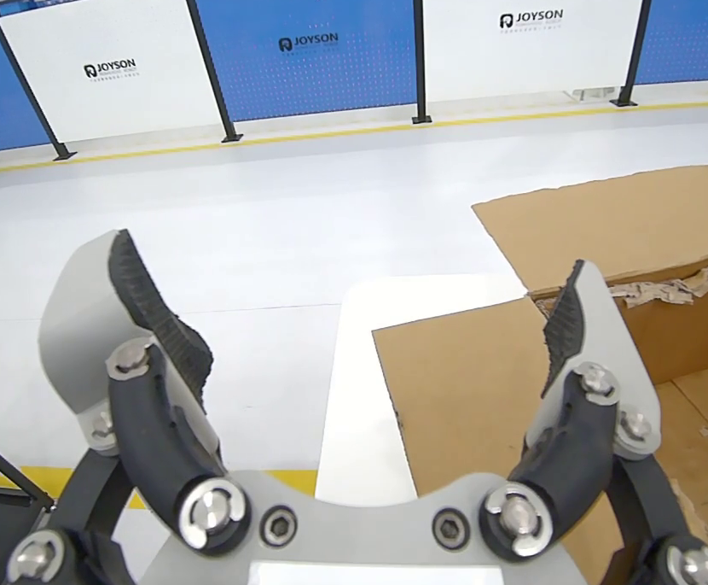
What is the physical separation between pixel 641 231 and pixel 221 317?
145.4 cm

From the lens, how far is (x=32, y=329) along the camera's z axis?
163.4cm

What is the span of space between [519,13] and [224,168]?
6.990ft

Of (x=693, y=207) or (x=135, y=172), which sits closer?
(x=693, y=207)

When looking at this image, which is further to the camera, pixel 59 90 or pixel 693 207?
pixel 59 90

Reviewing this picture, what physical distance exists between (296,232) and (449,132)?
1424 millimetres

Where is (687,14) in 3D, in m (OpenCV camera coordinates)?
(2.129, -1.753, 2.243)

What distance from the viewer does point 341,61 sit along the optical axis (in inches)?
101.48

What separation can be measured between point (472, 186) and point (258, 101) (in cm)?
168.3

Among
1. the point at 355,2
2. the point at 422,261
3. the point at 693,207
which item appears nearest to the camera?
the point at 693,207

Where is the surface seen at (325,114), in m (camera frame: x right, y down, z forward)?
(-0.220, -1.364, 3.006)

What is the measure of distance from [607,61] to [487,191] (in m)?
1.496

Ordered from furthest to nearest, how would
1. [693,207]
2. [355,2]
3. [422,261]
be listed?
[355,2]
[422,261]
[693,207]

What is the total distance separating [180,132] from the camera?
3046 millimetres

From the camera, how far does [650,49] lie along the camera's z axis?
2.404 m

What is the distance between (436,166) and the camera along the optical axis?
2318 mm

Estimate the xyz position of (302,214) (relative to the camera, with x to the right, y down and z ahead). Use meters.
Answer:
(-0.264, -0.397, 2.074)

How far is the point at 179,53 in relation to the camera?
2.593m

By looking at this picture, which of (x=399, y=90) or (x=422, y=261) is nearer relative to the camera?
(x=422, y=261)

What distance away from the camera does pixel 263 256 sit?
183.3cm

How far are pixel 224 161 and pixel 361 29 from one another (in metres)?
1.257

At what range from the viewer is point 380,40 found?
97.60 inches

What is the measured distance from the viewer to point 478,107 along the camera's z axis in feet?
9.205
